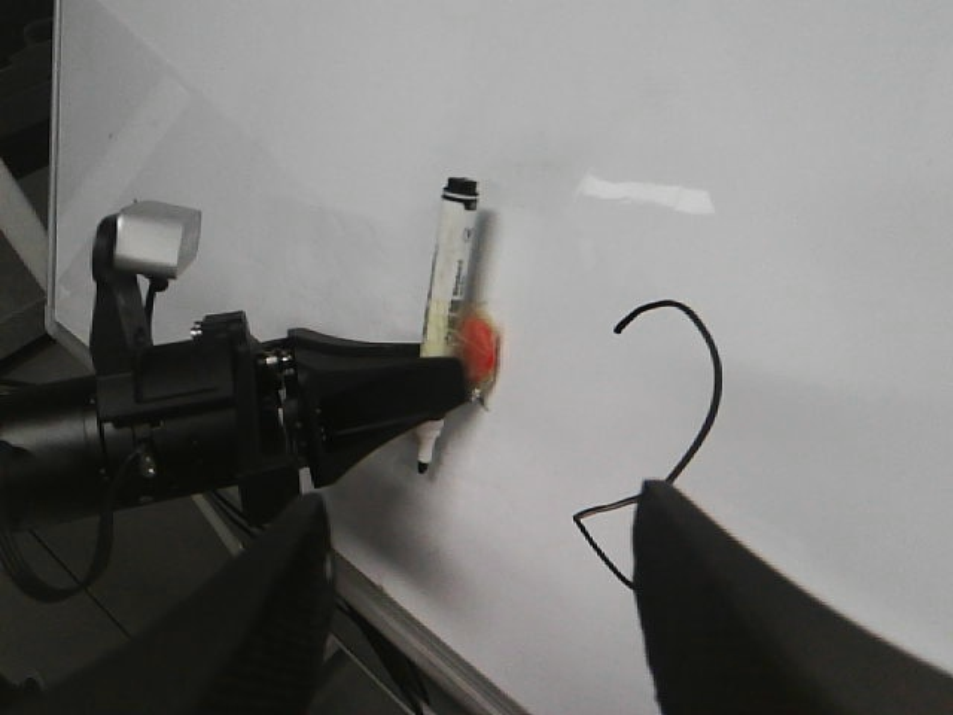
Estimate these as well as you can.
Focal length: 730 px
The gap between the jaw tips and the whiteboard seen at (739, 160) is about 17 cm.
